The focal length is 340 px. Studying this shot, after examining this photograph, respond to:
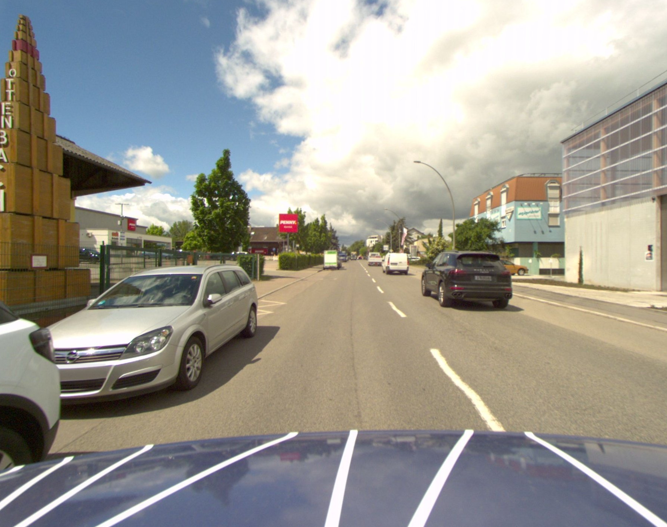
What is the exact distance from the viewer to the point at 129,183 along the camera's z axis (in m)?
17.7

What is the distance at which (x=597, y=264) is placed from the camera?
82.5ft

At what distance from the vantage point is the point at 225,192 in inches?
937

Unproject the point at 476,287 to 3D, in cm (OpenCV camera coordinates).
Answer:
(360, 60, 830)

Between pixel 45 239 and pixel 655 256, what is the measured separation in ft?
95.2

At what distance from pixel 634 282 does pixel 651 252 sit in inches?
92.7

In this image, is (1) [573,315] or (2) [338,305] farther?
(2) [338,305]

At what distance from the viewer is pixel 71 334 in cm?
410

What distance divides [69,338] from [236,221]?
20231 millimetres

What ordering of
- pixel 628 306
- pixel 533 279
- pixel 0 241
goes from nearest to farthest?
pixel 0 241 < pixel 628 306 < pixel 533 279

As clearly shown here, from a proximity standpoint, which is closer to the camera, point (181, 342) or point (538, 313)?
point (181, 342)

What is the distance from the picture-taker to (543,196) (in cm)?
3835

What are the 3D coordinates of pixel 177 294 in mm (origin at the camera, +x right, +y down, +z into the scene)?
(-2879, 581, 6579)

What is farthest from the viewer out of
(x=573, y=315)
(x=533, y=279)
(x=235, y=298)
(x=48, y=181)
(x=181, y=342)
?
(x=533, y=279)

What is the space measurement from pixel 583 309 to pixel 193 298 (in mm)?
10941

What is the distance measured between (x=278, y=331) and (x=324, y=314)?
242 cm

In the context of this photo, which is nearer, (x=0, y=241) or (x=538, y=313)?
(x=0, y=241)

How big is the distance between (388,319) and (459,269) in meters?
2.37

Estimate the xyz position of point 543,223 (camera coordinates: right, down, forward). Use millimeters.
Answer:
(24742, -4635, 38300)

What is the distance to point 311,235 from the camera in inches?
2031

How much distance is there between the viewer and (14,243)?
273 inches

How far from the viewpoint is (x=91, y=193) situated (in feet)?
58.4

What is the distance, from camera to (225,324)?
17.7 ft
